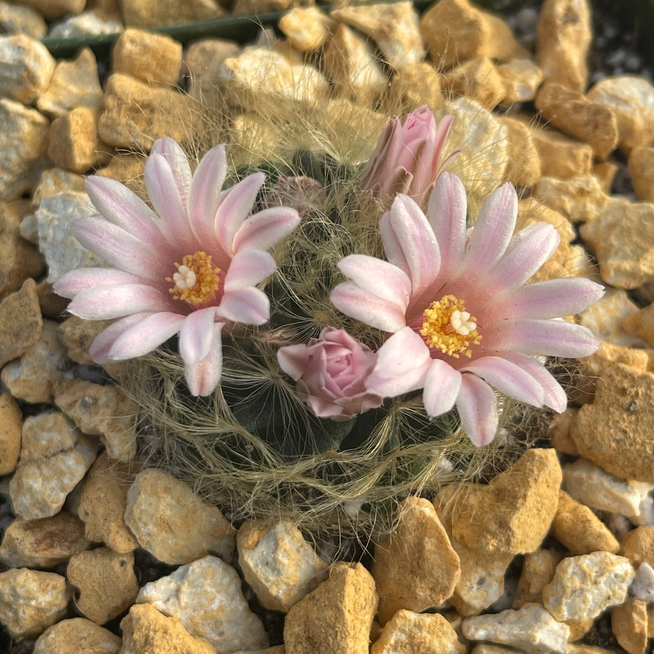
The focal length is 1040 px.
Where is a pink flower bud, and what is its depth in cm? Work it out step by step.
Pixel: (332, 374)
Opposite edges: (289, 345), (374, 408)
Apparent span = sqrt((374 - 289)^2 + (408 - 345)^2) = 106 px
True span ≈ 1.0 cm
Distance = focal length * true span / apparent span = 1040 * 1.0 / 106 = 9.8 cm
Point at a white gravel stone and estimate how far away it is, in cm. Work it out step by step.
Pixel: (48, 465)
Opposite edges: (29, 518), (65, 416)
Apparent span = sqrt((65 - 29)^2 + (518 - 416)^2) = 108 px
True span ≈ 1.4 cm
Distance = focal length * true span / apparent span = 1040 * 1.4 / 108 = 13.5 cm
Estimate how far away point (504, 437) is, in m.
0.132
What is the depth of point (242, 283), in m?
0.101
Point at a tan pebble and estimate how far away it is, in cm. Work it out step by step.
Pixel: (415, 562)
Opposite edges: (384, 623), (427, 500)
Apparent span = sqrt((427 - 384)^2 + (623 - 500)^2) = 130 px
True span ≈ 1.6 cm
Distance = focal length * true span / apparent span = 1040 * 1.6 / 130 = 12.8 cm
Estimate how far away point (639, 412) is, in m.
0.133
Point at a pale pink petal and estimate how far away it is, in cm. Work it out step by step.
Pixel: (540, 337)
Opposite edges: (484, 333), (599, 341)
Apparent span = sqrt((599 - 484)^2 + (341 - 333)^2) = 115 px
True span ≈ 1.2 cm
Distance = focal length * true span / apparent span = 1040 * 1.2 / 115 = 10.9 cm
